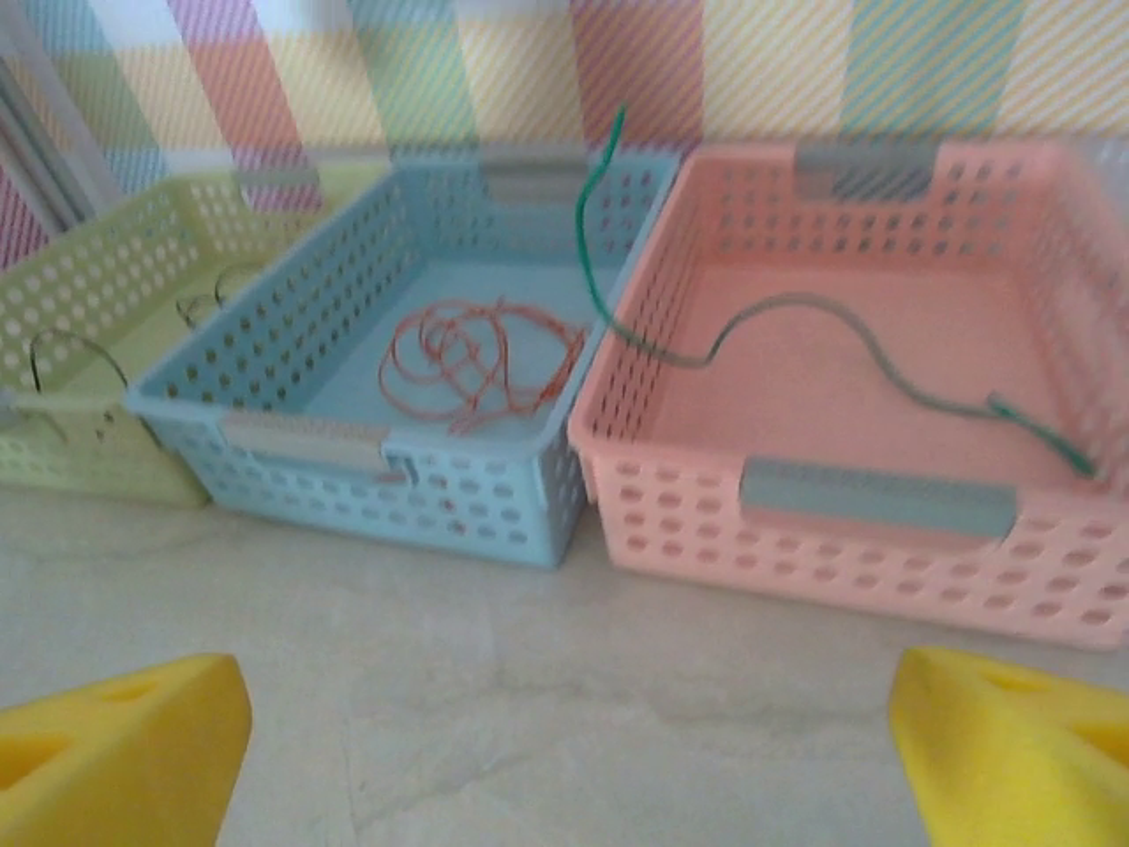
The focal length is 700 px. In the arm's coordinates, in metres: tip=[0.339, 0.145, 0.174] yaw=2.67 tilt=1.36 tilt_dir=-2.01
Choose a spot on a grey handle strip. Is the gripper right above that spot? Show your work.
Grey handle strip: pixel (877, 496)
Where the gripper would land: below the picture
Offset right in the picture ≈ 0.087 m
Offset up in the picture ≈ 0.102 m
Picture right, in the arm's axes = (cos(yaw), sin(yaw)) = (cos(2.67), sin(2.67)) = (-0.891, 0.454)
Picture up, in the arm's axes = (-sin(yaw), cos(yaw)) = (-0.454, -0.891)
Move = offset right * picture right + offset up * picture up = 0.087 * (-0.891, 0.454) + 0.102 * (-0.454, -0.891) = (-0.124, -0.051) m
Target = tip + move = (0.339, 0.145) + (-0.124, -0.051) = (0.215, 0.094) m
Length of the move = sqrt((-0.124)^2 + (-0.051)^2) = 0.134 m
Lined up (within 0.02 m)? 0.134 >= 0.02, so no
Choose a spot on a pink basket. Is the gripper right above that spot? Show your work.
Pink basket: pixel (1059, 592)
Where the gripper would land: below the picture
Offset right in the picture ≈ 0.151 m
Offset up in the picture ≈ 0.095 m
Picture right, in the arm's axes = (cos(yaw), sin(yaw)) = (cos(2.67), sin(2.67)) = (-0.891, 0.454)
Picture up, in the arm's axes = (-sin(yaw), cos(yaw)) = (-0.454, -0.891)
Move = offset right * picture right + offset up * picture up = 0.151 * (-0.891, 0.454) + 0.095 * (-0.454, -0.891) = (-0.178, -0.016) m
Target = tip + move = (0.339, 0.145) + (-0.178, -0.016) = (0.161, 0.129) m
Length of the move = sqrt((-0.178)^2 + (-0.016)^2) = 0.179 m
Lined up (within 0.02 m)? 0.179 >= 0.02, so no
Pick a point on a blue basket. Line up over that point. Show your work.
Blue basket: pixel (461, 496)
Where the gripper would land: below the picture
Offset right in the picture ≈ -0.058 m
Offset up in the picture ≈ 0.155 m
Picture right, in the arm's axes = (cos(yaw), sin(yaw)) = (cos(2.67), sin(2.67)) = (-0.891, 0.454)
Picture up, in the arm's axes = (-sin(yaw), cos(yaw)) = (-0.454, -0.891)
Move = offset right * picture right + offset up * picture up = -0.058 * (-0.891, 0.454) + 0.155 * (-0.454, -0.891) = (-0.019, -0.164) m
Target = tip + move = (0.339, 0.145) + (-0.019, -0.164) = (0.320, -0.019) m
Length of the move = sqrt((-0.019)^2 + (-0.164)^2) = 0.165 m
Lined up before moving (within 0.02 m)? 0.165 >= 0.02, so no
